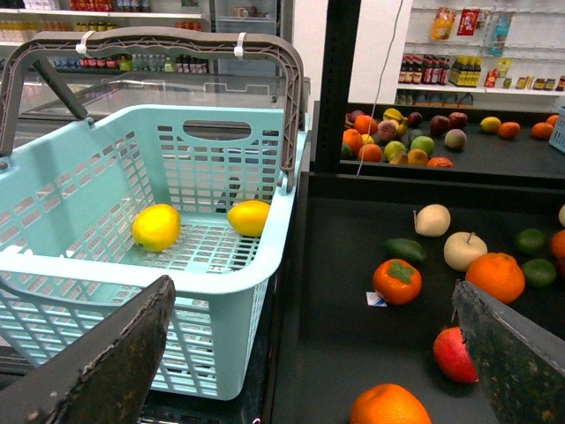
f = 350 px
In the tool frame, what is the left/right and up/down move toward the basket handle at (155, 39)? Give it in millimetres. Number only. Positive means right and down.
-120, -50
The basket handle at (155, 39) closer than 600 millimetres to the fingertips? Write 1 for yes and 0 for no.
1
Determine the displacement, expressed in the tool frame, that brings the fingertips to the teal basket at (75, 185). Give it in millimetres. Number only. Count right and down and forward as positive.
-252, 106, 297
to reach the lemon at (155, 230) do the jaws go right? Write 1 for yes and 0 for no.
0
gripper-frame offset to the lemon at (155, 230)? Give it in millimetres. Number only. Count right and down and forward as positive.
-185, 194, 339
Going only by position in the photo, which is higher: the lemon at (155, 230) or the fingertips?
the lemon at (155, 230)
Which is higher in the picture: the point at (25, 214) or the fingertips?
the point at (25, 214)
